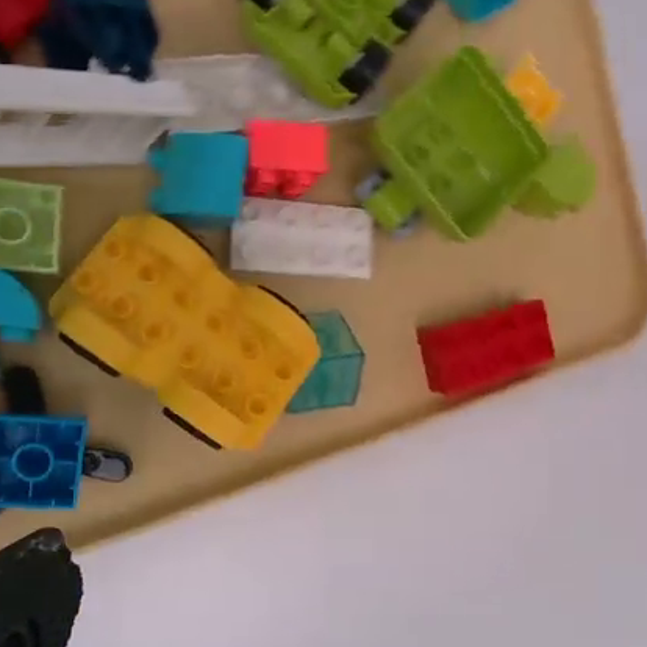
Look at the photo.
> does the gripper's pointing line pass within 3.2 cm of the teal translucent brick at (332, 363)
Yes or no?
No.
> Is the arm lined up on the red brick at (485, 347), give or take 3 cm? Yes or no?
No.
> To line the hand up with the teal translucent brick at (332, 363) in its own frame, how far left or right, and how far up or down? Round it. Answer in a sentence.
You'd move 1 cm left and 5 cm down.
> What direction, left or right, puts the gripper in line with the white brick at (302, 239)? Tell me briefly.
Should be left.
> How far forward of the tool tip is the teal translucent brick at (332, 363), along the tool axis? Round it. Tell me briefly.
16 cm along the approach axis.
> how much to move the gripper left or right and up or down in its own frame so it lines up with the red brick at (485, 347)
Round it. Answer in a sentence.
Move the gripper 6 cm right and 6 cm down.
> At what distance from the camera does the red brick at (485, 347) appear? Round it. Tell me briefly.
29 cm.
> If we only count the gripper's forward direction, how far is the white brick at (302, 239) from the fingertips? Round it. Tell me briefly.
About 19 cm.
